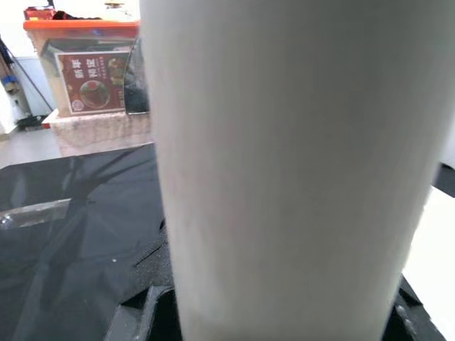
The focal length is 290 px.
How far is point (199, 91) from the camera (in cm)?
4.6
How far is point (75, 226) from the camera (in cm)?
37.1
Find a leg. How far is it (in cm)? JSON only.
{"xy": [284, 163], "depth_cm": 4.6}
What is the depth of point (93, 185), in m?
0.467
